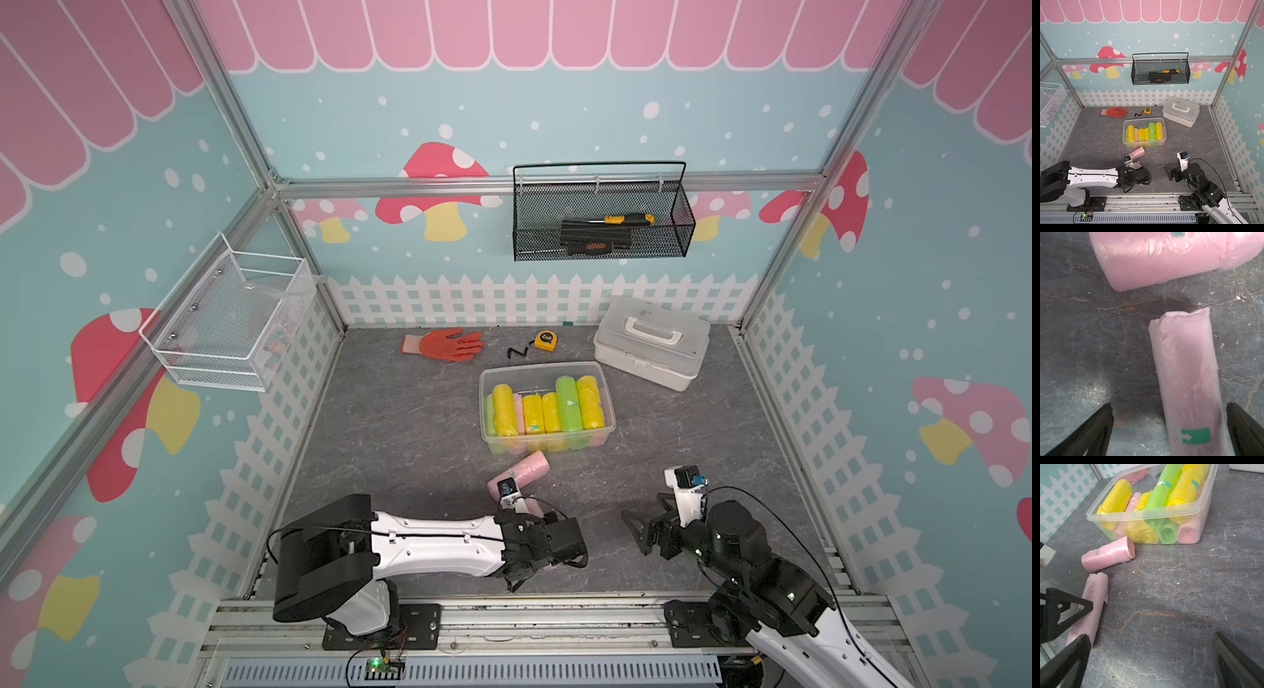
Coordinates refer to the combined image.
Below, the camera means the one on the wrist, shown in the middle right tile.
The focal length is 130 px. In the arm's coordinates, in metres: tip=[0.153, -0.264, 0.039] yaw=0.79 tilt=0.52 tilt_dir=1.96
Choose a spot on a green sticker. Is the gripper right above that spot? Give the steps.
Green sticker: at (1195, 436)
Spot straight below the gripper: (1168, 411)
Offset right in the image ≈ 0.016 m
Offset up in the image ≈ -0.011 m
Image right, in the arm's axes = (cos(yaw), sin(yaw)) = (cos(0.79), sin(0.79)) = (0.704, 0.710)
Image up, in the arm's axes = (-sin(yaw), cos(yaw)) = (-0.710, 0.704)
Move = offset right · image right + offset up · image up = 0.016 · (0.704, 0.710) + (-0.011) · (-0.710, 0.704) = (0.019, 0.004) m
New position = tip + move = (0.153, -0.264) + (0.019, 0.004) = (0.172, -0.260) m
Length of the move = √(0.019² + 0.004²) = 0.019 m
Lined up (within 0.02 m)? 0.019 < 0.02, so yes
